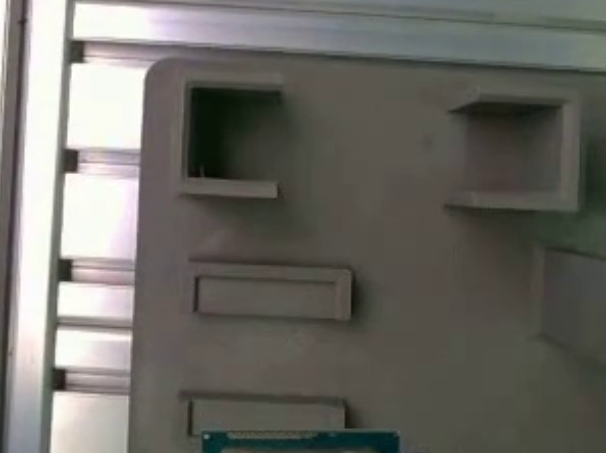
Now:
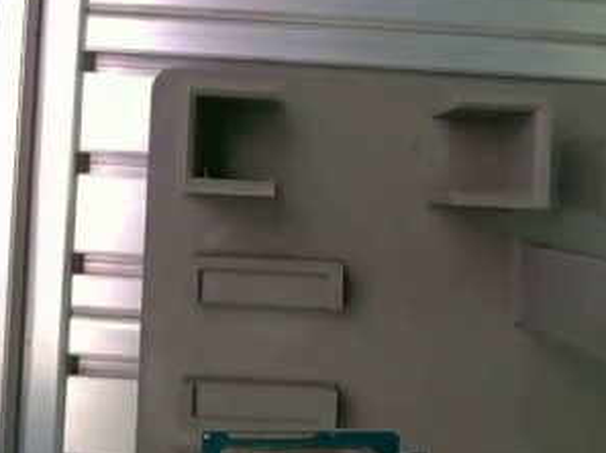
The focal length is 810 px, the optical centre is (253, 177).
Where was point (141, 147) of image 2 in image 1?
[133, 145]
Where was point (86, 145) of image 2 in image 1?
[74, 142]
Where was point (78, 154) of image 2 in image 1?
[65, 151]
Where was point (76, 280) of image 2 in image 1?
[63, 288]
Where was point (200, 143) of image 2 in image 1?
[197, 140]
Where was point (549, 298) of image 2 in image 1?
[576, 308]
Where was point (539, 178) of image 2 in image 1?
[567, 178]
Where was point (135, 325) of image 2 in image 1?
[127, 336]
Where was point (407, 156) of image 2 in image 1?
[419, 153]
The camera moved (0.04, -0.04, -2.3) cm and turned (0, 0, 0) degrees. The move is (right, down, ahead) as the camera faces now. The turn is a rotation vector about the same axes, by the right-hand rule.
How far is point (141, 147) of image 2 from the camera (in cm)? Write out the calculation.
Same point in image 1: (133, 145)
Lens distortion: small
Corrected for the turn = (133, 145) rotated by (0, 0, 0) degrees = (133, 145)
Disparity in x = 133 - 141 = -8 px, too small to triangulate
Estimated depth ≈ 31.8 cm
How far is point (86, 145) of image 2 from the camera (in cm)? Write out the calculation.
Same point in image 1: (74, 142)
Lens distortion: small
Corrected for the turn = (74, 142) rotated by (0, 0, 0) degrees = (74, 142)
Disparity in x = 74 - 86 = -12 px
Pixels from centre = 74 - 253 = -179 px
Depth = (focal length * move right - pixels from centre * move ahead) / disparity = (810 * 0.04 - (-179) * (-2.3)) / (-12) = (32.4 - 411.7) / (-12) = -379.3 / (-12) = 31.6 cm
